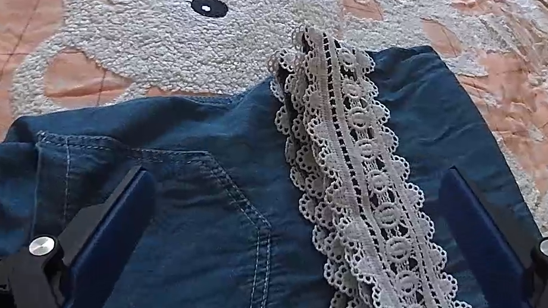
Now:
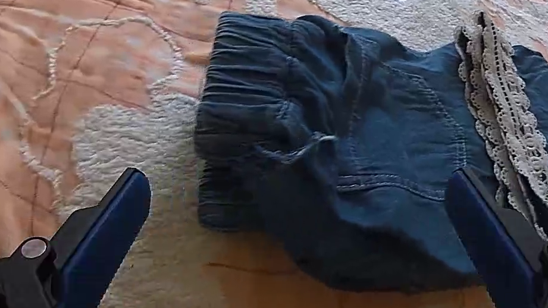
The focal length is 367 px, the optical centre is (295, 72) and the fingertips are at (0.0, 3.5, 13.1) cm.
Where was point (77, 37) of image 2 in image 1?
out of view
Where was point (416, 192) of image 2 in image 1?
out of view
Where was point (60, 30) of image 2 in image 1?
out of view
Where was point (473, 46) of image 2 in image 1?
[294, 82]
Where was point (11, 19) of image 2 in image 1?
out of view
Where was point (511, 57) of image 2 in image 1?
[366, 77]
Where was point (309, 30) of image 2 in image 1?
out of view
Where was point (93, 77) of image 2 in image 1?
out of view
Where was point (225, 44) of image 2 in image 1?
out of view
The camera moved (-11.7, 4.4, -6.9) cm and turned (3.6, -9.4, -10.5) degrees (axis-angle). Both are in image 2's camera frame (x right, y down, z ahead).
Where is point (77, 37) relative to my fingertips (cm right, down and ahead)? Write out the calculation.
In image 1: out of view, so can't triangulate
Depth: about 20.8 cm
Right of the camera: about -14.2 cm
Down from the camera: about -2.3 cm
Offset = (right, down, depth) - fingertips = (-14.2, -2.3, 20.8) - (0.0, 3.5, 13.1) = (-14.2, -5.8, 7.7) cm
Between the fingers? no
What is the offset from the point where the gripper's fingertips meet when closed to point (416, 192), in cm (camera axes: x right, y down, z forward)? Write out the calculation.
In image 1: out of view, so can't triangulate
Depth: about 17.6 cm
Right of the camera: about 6.3 cm
Down from the camera: about 6.3 cm
Offset = (right, down, depth) - fingertips = (6.3, 6.3, 17.6) - (0.0, 3.5, 13.1) = (6.3, 2.8, 4.5) cm
Between the fingers? no
